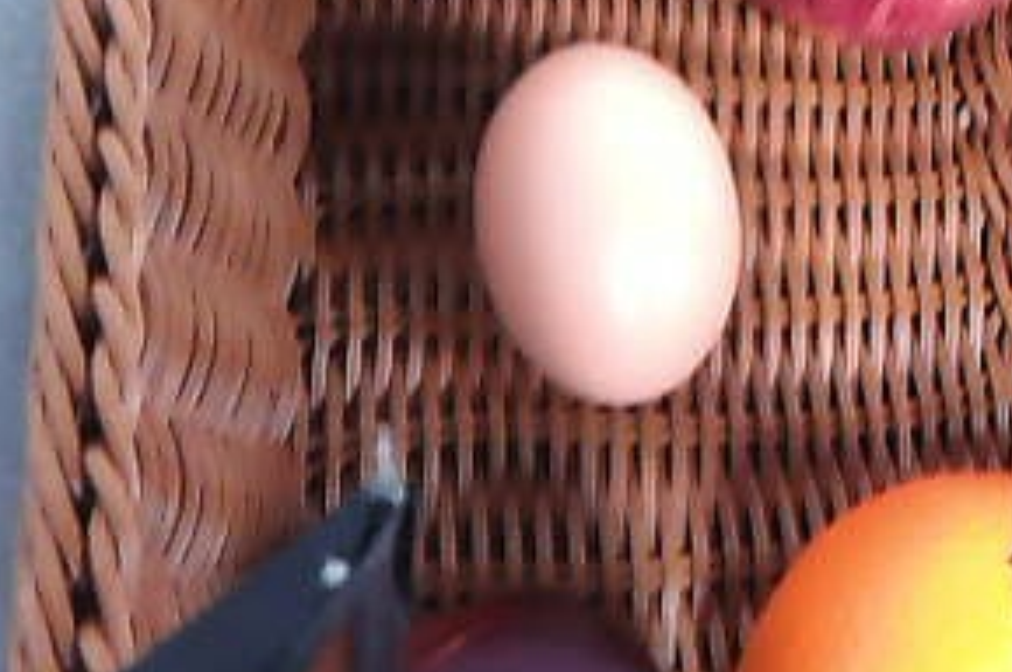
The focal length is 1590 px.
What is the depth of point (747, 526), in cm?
27.7
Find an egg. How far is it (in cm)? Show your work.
Position in the image: (607, 215)
Edges: (607, 47), (607, 404)
Span in the image = 404 - 47 = 357 px
Actual span ≈ 5.8 cm
Depth = focal length × actual span / span in the image = 1590 × 5.8 / 357 = 25.8 cm
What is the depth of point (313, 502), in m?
0.258
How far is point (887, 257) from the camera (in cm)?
30.4
